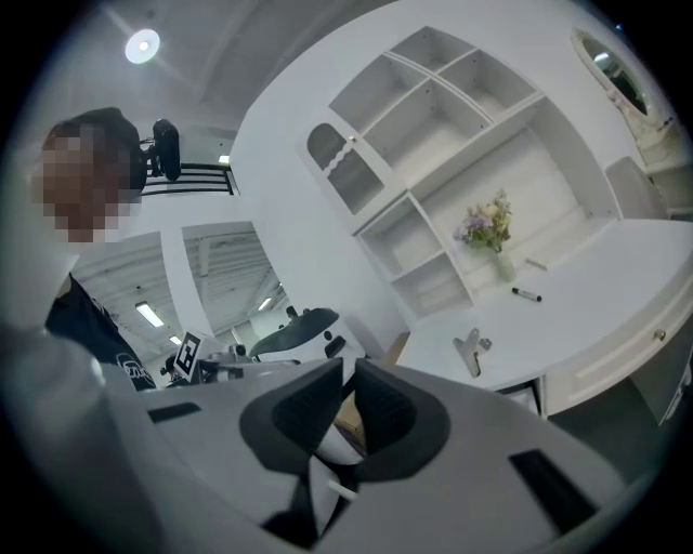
What's the range from the camera to point (263, 339)?
31.7 inches
how far away is point (296, 292) from the camera in this shot
59.7 inches
What is the depth value of the clip?
13.7 inches
